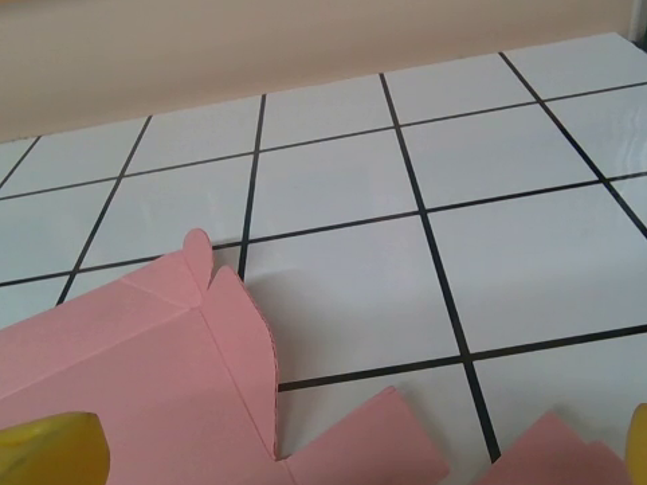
Prompt: What depth does the camera see point (x=243, y=136) at? Round it.
Response: Roughly 40 centimeters

Prompt: please estimate depth for point (x=324, y=77)
Round it.
Response: Roughly 47 centimeters

Prompt: Which is at less depth: point (x=402, y=139) or point (x=294, y=19)?
Response: Point (x=402, y=139)

Prompt: Looking at this photo, what's the depth of point (x=402, y=148)? Round it.
Response: Roughly 34 centimeters

